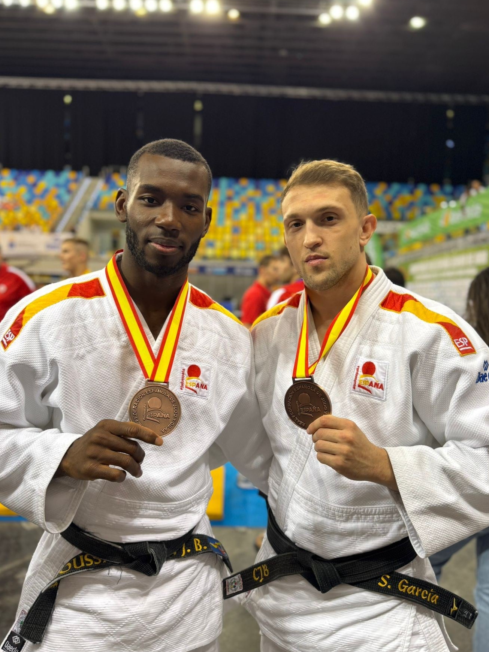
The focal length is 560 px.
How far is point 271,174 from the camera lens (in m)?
14.5

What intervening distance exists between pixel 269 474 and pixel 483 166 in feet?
49.1

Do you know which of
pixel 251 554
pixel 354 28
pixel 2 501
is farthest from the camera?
pixel 354 28

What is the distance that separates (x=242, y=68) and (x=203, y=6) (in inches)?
135

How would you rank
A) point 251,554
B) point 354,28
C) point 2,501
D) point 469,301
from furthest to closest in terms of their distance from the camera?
point 354,28 → point 251,554 → point 469,301 → point 2,501

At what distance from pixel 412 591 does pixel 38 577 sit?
2.65ft

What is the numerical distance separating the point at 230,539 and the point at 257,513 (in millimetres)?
454

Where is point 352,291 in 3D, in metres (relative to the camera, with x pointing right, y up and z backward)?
(0.26, 0.08, -1.35)

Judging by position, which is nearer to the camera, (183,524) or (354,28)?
(183,524)

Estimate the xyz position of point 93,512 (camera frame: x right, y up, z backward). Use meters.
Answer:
(-0.32, -0.40, -1.18)

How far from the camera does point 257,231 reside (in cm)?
1383

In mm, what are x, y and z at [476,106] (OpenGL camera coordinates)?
(5798, 5471, -14190)

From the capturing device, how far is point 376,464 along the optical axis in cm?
109

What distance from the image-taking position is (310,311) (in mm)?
1396

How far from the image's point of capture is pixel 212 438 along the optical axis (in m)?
1.26

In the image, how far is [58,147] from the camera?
566 inches

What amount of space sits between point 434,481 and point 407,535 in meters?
0.19

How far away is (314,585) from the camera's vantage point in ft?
4.13

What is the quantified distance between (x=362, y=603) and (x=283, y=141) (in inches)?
560

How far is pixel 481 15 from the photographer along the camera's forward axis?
9.97 meters

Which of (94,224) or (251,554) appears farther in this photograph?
(94,224)

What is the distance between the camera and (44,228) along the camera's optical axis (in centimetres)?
1281

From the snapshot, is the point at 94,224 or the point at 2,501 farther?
the point at 94,224
